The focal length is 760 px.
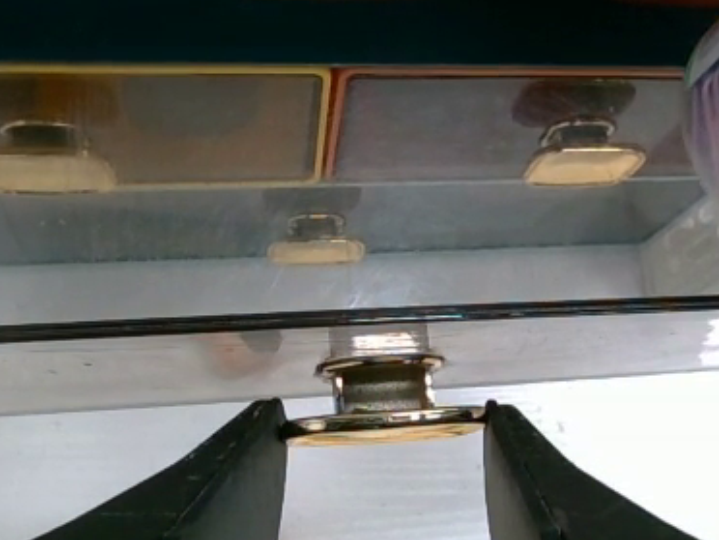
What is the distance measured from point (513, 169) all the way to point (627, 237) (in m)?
0.115

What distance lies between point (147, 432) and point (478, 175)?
0.175m

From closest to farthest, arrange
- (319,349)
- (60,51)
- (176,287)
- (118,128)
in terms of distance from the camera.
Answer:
1. (319,349)
2. (60,51)
3. (118,128)
4. (176,287)

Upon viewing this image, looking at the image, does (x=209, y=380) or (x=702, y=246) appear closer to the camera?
(x=209, y=380)

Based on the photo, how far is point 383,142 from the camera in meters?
0.251

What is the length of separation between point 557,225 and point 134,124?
0.192 m

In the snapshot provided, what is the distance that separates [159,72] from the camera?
20.5 cm

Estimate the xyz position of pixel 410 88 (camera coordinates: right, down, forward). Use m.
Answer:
(0.015, -0.051, 0.220)

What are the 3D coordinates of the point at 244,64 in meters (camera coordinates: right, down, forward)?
(-0.030, -0.053, 0.205)

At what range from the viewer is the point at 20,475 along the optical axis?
31.3 centimetres

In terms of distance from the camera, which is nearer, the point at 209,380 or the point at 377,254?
the point at 209,380

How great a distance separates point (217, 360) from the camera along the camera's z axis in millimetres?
135

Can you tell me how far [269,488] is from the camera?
0.130 m

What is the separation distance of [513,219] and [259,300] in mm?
118

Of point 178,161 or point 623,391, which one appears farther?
point 623,391

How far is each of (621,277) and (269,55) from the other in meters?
0.231

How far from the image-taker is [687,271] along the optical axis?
0.329 meters

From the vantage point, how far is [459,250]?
36.3cm

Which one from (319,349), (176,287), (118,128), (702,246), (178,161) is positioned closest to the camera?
(319,349)

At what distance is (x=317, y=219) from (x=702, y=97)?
181 millimetres

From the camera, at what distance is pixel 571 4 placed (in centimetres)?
22.0

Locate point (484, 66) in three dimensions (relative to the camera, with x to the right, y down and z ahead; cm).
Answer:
(3.5, -5.6, 21.3)

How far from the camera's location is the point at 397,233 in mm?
333
